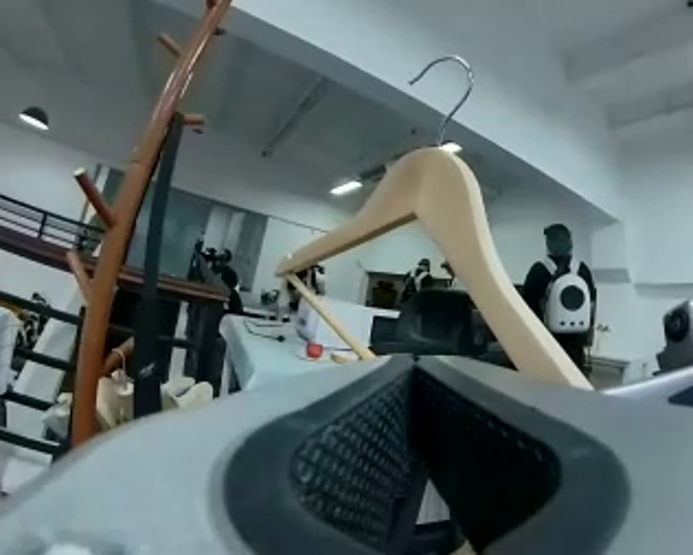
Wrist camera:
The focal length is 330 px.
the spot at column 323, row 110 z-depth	13 ft
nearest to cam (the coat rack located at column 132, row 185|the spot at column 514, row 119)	the coat rack located at column 132, row 185
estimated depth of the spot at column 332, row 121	14 ft
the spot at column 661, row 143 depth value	8 ft
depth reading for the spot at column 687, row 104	6 ft
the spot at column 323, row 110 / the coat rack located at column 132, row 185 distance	13 ft
